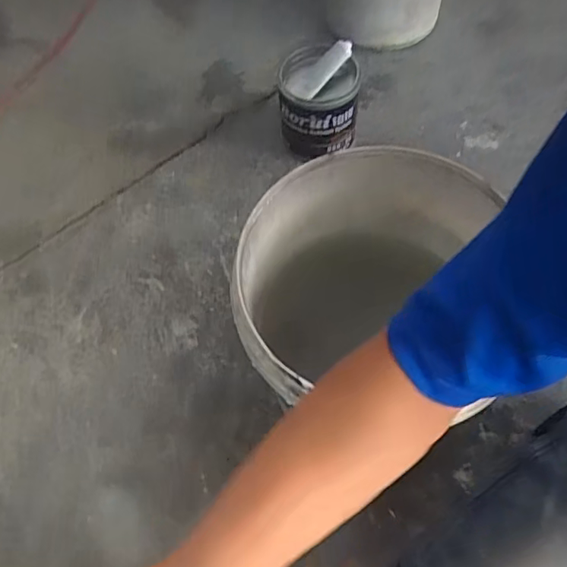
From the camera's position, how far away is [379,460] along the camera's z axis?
319mm

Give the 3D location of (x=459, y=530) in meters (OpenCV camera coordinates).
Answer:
(0.177, 0.248, 0.530)

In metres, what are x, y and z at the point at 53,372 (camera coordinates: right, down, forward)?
(-0.375, 0.146, 0.861)

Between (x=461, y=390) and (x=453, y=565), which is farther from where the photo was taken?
(x=453, y=565)

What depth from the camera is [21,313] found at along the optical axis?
913 millimetres

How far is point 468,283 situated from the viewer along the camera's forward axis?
1.037 ft

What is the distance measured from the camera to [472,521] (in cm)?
52.8

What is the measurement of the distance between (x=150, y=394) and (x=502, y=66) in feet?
3.152

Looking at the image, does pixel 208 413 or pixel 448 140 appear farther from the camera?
pixel 448 140

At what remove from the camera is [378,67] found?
1141mm

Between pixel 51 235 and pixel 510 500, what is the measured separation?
84.7 centimetres

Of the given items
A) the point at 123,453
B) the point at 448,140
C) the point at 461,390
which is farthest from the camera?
the point at 448,140

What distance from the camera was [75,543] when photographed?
72.8 centimetres

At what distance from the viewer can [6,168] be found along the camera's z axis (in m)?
1.075

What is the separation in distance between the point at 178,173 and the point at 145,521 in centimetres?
63.5

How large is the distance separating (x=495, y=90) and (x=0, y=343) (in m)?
1.079

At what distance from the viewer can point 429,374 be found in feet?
1.039

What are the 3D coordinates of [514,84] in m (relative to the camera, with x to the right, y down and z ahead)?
(0.493, -0.424, 1.125)

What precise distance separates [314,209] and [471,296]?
14.81 inches

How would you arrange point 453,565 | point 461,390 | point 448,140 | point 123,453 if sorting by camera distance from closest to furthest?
1. point 461,390
2. point 453,565
3. point 123,453
4. point 448,140

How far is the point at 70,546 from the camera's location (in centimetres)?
72.7

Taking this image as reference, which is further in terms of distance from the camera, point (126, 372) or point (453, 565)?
point (126, 372)

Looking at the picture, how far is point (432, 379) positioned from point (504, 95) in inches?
39.20
